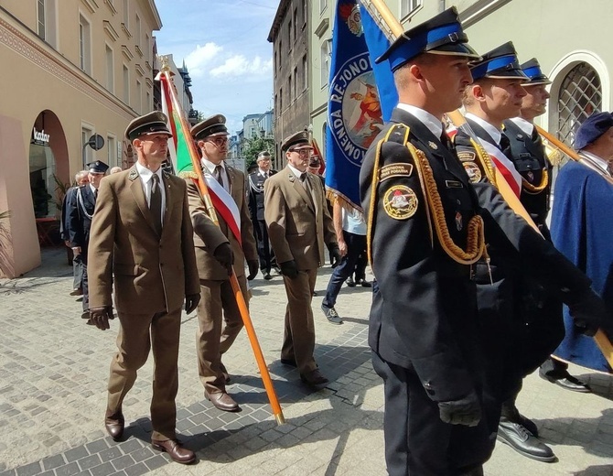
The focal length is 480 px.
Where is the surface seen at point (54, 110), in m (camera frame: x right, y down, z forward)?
(-6.31, -3.19, 12.09)

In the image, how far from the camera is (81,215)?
6.93 metres

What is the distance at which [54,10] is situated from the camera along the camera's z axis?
476 inches

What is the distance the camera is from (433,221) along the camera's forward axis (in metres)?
1.69

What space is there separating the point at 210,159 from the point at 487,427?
2748 millimetres

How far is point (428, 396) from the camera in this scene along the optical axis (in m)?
1.78

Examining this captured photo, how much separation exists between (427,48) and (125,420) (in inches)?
125

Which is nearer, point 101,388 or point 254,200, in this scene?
point 101,388

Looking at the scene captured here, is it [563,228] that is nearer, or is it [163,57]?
[563,228]

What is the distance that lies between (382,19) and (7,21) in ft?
31.3

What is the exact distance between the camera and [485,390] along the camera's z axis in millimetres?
1991

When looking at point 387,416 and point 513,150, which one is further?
point 513,150

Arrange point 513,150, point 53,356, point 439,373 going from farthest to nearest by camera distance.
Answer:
point 53,356 > point 513,150 > point 439,373

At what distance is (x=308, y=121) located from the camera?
22844 mm

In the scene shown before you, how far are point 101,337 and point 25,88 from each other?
7.42 meters

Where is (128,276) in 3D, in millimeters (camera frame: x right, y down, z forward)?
(-1110, 242, 3014)

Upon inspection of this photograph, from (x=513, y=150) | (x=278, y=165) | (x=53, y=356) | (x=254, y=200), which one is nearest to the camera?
(x=513, y=150)

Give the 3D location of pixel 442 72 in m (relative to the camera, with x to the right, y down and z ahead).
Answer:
(0.51, -0.62, 1.83)

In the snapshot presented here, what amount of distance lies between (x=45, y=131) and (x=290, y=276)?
11.5 meters

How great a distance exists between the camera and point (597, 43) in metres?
6.30

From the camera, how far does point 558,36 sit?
697 centimetres

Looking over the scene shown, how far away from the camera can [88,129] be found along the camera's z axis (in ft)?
49.7

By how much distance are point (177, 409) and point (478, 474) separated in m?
2.32
